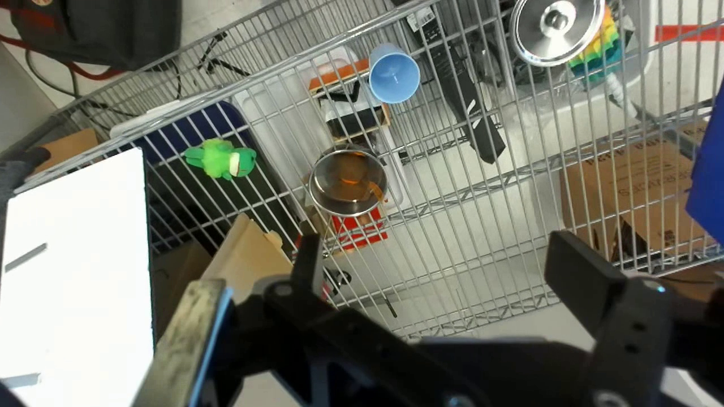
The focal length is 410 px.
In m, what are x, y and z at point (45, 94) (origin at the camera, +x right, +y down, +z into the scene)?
(-0.869, -0.305, 1.142)

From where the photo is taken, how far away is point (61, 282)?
1.521 feet

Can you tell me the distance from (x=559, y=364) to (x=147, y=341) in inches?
16.41

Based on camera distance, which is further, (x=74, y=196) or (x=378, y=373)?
(x=74, y=196)

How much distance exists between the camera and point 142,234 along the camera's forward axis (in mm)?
453

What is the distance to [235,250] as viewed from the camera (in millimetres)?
528

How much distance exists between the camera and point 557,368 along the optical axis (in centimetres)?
8.8

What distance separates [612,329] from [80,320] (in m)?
0.503

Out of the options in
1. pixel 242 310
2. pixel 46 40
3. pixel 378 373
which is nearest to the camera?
pixel 378 373

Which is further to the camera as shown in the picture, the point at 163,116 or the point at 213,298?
the point at 163,116

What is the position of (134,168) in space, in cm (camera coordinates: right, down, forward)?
(-26.8, -4.3, 48.9)

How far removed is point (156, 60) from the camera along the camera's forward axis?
3.430 ft

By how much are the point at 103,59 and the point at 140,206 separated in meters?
0.748

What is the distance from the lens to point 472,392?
71mm

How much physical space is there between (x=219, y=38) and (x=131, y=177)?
28.22 inches

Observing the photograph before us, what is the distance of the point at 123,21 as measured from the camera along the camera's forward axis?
967mm

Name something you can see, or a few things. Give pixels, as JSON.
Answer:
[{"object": "pot", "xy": [317, 198]}]

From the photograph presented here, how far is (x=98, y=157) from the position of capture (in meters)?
0.520
